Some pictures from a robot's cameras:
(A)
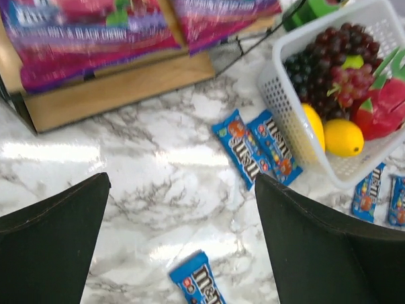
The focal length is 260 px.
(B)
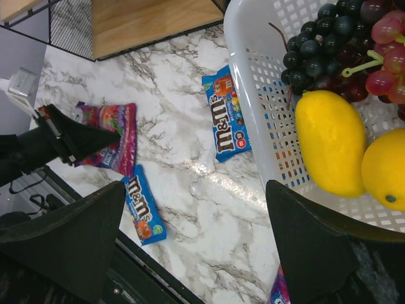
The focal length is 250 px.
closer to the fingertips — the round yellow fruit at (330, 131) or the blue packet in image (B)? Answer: the round yellow fruit
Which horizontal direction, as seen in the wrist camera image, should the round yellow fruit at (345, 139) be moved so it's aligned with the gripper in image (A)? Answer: left
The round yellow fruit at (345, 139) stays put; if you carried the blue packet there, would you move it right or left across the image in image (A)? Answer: right
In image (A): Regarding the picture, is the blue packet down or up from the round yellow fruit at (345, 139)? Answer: down
